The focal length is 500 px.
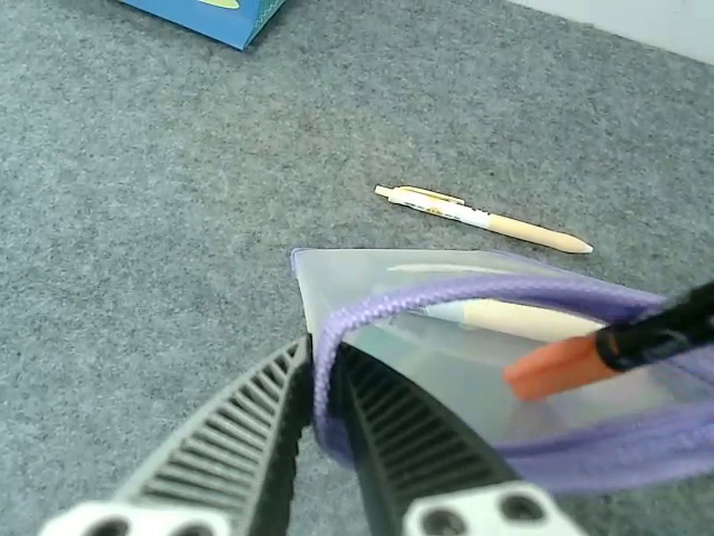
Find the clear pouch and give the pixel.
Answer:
(469, 336)

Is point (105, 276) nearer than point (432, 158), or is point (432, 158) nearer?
point (105, 276)

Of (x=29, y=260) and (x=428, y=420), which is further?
(x=29, y=260)

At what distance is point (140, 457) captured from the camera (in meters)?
0.26

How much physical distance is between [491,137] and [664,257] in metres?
0.14

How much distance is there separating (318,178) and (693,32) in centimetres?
32.0

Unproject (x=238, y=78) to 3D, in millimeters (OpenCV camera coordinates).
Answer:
(-84, -137, 367)

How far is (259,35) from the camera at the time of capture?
0.39m

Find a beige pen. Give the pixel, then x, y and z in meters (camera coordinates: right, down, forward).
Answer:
(480, 218), at (0.081, -0.032, 0.325)

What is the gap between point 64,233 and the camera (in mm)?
308

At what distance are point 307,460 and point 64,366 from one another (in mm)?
142

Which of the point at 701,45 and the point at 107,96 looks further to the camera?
the point at 701,45

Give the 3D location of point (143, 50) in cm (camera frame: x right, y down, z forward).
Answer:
(-15.5, -15.9, 37.2)

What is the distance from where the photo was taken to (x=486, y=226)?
32.6 centimetres

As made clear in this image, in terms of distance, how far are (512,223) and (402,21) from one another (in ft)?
0.64

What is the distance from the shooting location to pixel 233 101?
35.9cm

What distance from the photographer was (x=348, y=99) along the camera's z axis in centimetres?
36.6

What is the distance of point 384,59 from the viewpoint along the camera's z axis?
38.4 centimetres

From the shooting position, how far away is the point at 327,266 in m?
0.31
